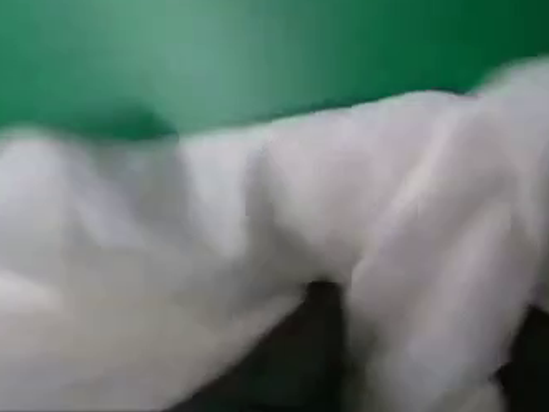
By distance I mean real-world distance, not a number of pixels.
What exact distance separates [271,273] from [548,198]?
52mm

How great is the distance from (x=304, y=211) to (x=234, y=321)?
26 mm

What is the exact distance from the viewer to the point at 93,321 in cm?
11.3

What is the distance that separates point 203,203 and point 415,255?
0.135 feet

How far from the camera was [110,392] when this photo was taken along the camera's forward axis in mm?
114

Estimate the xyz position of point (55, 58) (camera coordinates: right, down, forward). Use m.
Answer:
(-0.040, -0.027, 0.107)

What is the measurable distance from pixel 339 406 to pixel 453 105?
5.6cm

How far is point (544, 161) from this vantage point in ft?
0.278

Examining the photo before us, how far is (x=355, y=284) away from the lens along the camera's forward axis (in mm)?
93

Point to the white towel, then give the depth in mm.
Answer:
(412, 269), 89 mm

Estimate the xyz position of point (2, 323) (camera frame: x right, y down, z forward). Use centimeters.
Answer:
(-5.4, 2.4, 11.7)

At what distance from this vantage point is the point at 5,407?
11.9 centimetres

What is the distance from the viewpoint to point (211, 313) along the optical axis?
107mm

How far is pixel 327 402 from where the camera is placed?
79 mm

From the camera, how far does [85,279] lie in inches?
4.33
